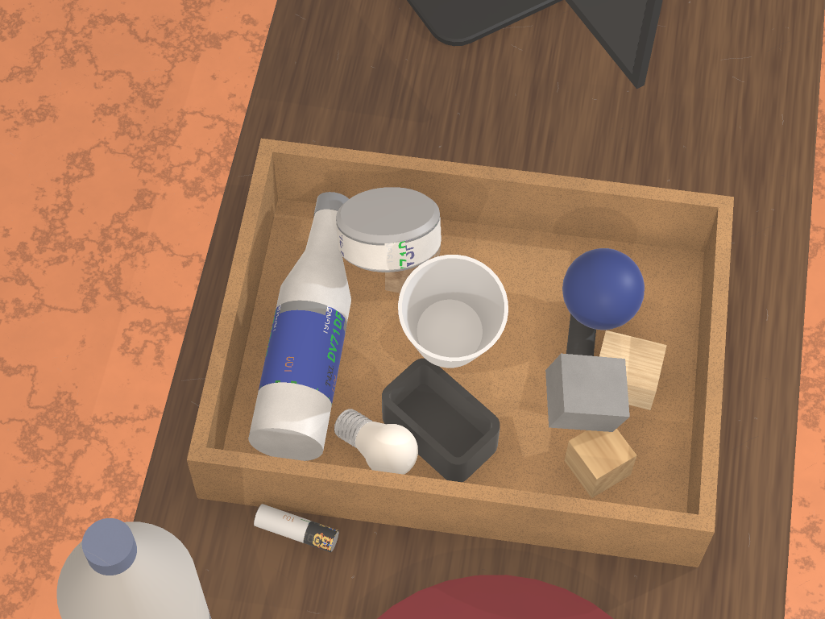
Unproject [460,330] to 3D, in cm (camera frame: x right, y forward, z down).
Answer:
(3.9, 132.3, 1.7)

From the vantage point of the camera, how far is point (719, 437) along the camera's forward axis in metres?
1.253

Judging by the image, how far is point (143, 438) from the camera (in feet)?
7.347

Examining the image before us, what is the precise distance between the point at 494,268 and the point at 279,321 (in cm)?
20.2

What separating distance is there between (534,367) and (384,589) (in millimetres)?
228

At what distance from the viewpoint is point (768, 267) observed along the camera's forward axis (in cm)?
141.4

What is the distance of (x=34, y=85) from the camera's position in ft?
8.300

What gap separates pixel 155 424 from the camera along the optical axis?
2.250 metres

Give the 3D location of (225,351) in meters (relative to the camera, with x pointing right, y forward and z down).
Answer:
(-0.147, 1.286, 0.033)

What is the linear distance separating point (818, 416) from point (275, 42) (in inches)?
42.65

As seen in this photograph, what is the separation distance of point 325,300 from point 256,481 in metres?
0.163

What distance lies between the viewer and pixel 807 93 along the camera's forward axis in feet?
4.937

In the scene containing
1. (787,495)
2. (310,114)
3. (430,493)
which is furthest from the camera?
(310,114)

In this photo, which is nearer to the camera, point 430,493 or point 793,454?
point 430,493

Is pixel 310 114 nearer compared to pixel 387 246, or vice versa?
pixel 387 246

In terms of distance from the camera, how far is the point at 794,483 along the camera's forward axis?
2214mm

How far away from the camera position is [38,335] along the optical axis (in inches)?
91.19
